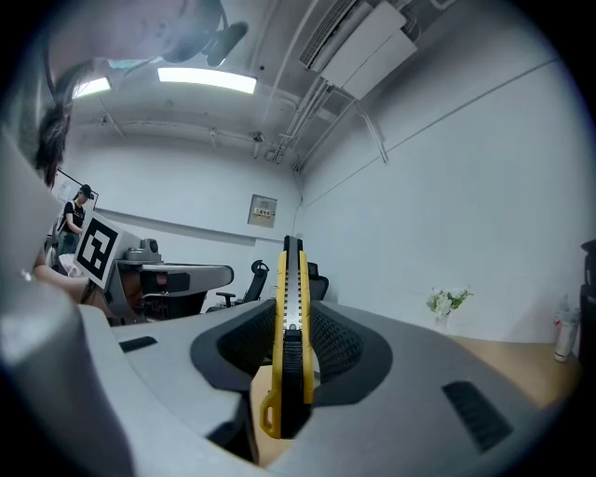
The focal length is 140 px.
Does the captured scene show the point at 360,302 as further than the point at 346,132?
No

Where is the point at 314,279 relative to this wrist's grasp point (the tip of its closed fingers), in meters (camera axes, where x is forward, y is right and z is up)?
(1.301, 0.204, -0.412)

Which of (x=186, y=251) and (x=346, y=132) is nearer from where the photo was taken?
(x=346, y=132)

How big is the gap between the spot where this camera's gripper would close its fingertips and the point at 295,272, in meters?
0.025

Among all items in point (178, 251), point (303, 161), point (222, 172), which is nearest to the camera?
point (178, 251)

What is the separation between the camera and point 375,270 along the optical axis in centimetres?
105.1

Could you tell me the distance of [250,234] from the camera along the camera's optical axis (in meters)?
2.297

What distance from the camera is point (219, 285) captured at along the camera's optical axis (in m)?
0.146

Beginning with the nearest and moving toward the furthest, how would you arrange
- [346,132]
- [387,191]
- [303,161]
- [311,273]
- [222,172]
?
1. [387,191]
2. [311,273]
3. [346,132]
4. [222,172]
5. [303,161]

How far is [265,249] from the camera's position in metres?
2.396

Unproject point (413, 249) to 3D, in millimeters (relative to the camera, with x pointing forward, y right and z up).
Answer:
(786, 806, -103)

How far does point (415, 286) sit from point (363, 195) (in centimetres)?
92.6

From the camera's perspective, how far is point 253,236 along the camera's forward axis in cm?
231.4

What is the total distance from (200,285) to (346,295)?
1435 millimetres

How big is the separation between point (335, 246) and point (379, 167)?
0.947 meters

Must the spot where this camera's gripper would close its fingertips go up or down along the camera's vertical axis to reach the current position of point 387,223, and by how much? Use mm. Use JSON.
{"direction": "up", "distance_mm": 141}

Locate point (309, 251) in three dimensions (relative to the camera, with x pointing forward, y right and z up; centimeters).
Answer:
(213.5, 22.1, -26.0)

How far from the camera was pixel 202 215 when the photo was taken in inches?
80.17

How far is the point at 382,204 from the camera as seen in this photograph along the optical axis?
1073 mm

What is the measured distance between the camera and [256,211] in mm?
2381

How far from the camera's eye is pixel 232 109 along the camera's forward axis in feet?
5.449

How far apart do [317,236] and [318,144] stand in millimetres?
1538

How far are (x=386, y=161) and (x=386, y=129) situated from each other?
0.377 meters

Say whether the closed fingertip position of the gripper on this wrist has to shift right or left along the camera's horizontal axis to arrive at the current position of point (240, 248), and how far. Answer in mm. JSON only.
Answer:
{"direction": "left", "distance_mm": 923}

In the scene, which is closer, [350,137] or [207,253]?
[350,137]

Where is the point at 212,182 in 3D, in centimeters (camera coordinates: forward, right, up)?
(214.1, -141.9, 89.6)

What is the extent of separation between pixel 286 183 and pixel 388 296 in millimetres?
2435
